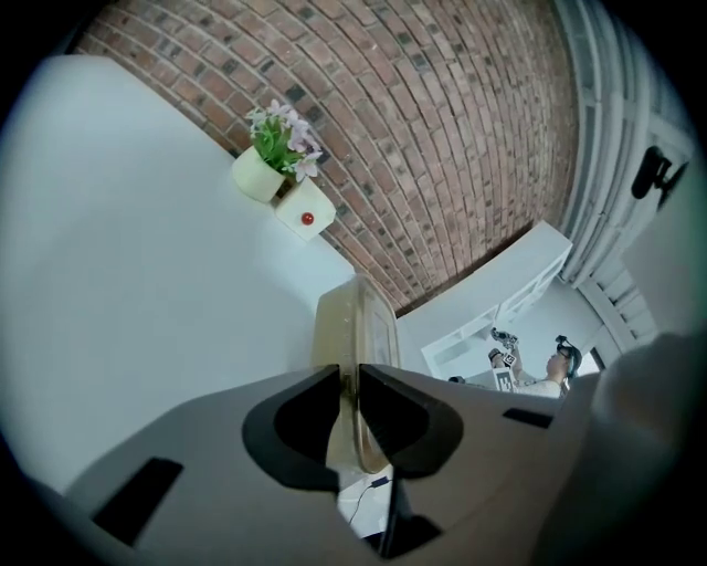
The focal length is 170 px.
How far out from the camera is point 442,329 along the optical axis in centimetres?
83.6

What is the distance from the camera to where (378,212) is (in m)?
0.571

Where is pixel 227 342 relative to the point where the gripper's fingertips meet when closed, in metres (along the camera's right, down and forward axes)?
(-0.134, 0.007, 0.029)

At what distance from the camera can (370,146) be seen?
1.336 feet

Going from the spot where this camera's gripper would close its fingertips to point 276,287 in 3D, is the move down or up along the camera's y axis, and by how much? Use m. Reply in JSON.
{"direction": "up", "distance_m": 0.045}

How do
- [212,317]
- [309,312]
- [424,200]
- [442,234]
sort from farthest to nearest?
[442,234], [424,200], [309,312], [212,317]

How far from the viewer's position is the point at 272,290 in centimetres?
23.5

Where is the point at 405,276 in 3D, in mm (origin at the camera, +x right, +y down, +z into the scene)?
(282, -30, 859)

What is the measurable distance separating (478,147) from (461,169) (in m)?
0.120

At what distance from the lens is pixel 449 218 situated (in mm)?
647

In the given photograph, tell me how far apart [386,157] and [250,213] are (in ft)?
1.390

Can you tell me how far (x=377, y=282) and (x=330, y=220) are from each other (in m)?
0.492

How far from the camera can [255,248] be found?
0.817 feet

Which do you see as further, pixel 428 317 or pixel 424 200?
pixel 428 317

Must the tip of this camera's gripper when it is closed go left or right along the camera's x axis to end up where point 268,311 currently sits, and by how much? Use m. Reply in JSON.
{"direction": "left", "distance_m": 0.121}

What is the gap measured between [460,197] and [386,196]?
34.1 centimetres

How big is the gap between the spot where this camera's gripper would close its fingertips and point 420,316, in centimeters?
94.1

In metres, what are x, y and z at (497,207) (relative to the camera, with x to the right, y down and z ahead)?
(0.737, -0.384, 0.645)

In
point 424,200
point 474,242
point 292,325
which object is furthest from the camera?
point 474,242

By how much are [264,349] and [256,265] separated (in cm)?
12.8

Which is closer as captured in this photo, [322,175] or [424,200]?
[322,175]

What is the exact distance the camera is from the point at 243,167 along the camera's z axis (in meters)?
0.265

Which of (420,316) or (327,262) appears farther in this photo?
(420,316)

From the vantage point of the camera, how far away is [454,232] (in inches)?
27.97

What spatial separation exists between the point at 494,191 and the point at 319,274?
2.831ft

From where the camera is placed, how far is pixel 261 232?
28.1cm

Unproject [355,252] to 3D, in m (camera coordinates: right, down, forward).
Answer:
(0.010, -0.123, 0.676)
